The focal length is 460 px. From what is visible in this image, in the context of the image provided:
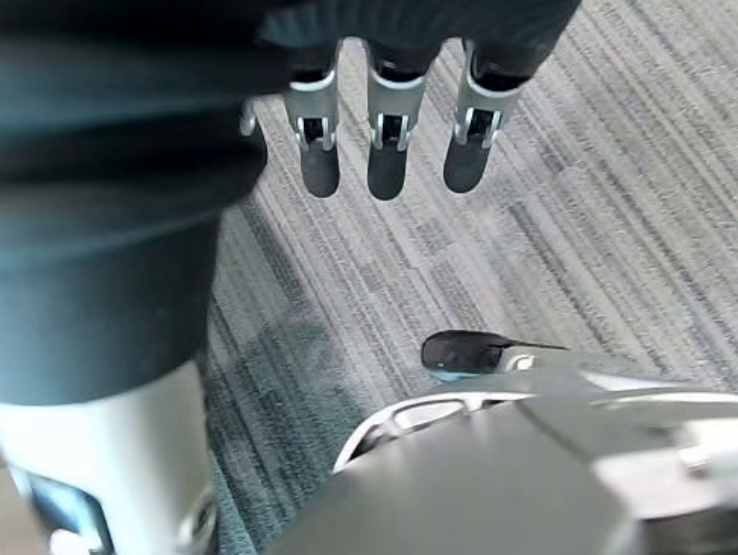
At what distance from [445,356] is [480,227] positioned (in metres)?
0.17

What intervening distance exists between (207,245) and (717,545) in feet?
0.31

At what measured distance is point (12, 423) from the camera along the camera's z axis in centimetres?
6.2

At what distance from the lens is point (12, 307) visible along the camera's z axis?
2.11 inches

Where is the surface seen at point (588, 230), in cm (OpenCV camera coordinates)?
(26.6, -5.6, 56.6)

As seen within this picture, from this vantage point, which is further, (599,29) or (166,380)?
(599,29)

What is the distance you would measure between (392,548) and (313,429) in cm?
55.6

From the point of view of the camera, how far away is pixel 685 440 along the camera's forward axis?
10.3 cm

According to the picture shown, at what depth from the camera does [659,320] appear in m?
0.54

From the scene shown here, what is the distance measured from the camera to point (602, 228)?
0.56 metres

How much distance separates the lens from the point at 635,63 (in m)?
0.58

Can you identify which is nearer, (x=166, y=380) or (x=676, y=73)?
(x=166, y=380)

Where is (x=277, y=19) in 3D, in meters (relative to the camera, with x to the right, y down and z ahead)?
(-0.012, -0.034, 0.061)

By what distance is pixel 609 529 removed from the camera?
3.19 inches

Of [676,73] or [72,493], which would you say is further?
[676,73]

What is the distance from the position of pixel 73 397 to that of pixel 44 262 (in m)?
0.02

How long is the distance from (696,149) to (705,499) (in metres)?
0.60

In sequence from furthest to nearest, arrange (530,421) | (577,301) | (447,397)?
(577,301), (447,397), (530,421)

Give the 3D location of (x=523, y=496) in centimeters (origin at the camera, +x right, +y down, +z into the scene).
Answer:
(3.4, 4.8, 9.9)

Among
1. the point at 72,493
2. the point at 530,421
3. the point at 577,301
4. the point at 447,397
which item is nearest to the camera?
the point at 72,493

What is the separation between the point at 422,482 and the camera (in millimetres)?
114

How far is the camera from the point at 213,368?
2.215 feet

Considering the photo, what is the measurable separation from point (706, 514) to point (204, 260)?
0.10 metres
